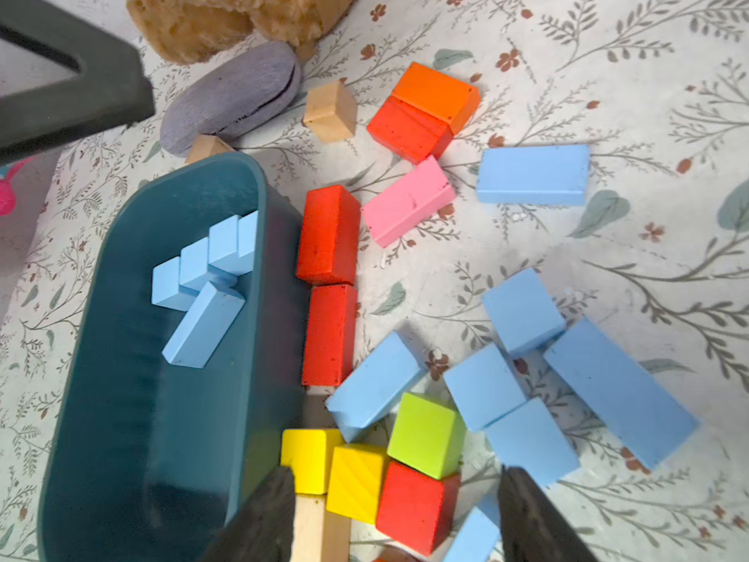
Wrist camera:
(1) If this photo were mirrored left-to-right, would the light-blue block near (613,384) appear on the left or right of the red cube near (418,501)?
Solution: left
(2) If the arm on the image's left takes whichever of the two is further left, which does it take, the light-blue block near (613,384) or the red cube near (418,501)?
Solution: the red cube
